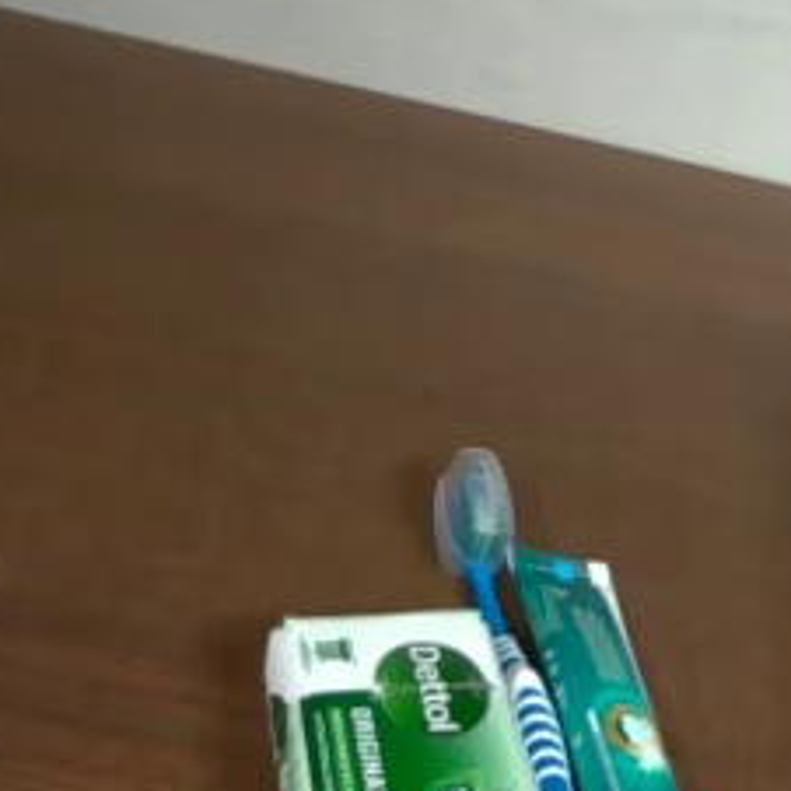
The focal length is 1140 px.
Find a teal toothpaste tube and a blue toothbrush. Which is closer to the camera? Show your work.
Teal toothpaste tube: pixel (628, 789), depth ≈ 26.3 cm
Blue toothbrush: pixel (474, 516), depth ≈ 33.0 cm
Compare the depths: 26.3 < 33.0
Answer: teal toothpaste tube
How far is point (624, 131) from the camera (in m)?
0.626
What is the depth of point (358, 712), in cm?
25.3
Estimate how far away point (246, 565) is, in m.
0.323
